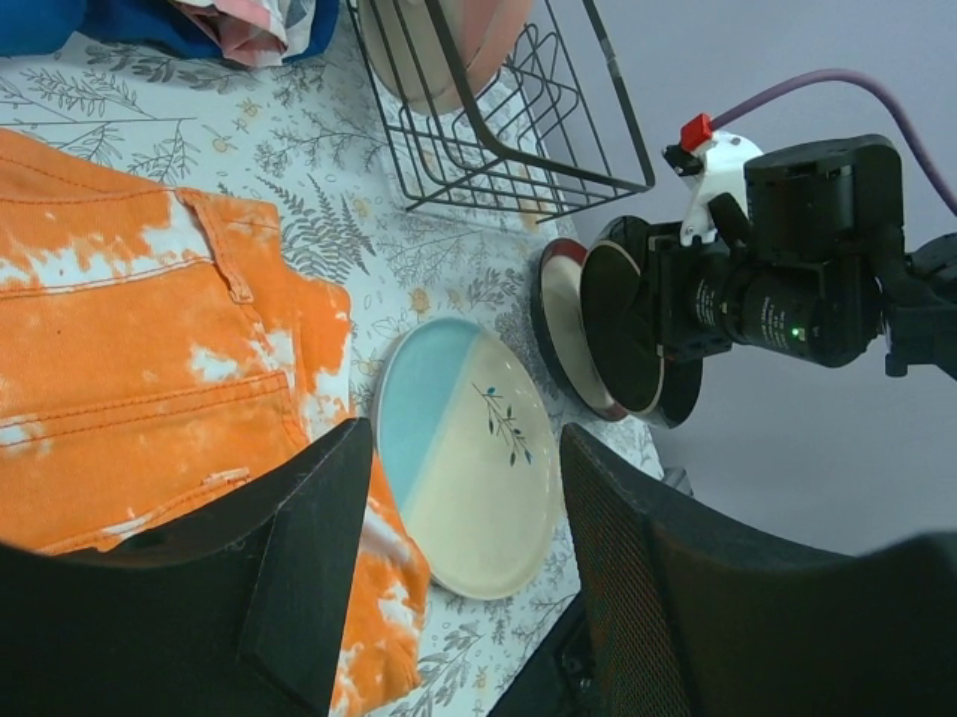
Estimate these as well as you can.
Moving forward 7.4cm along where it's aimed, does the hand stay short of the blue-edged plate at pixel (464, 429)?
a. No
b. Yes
b.

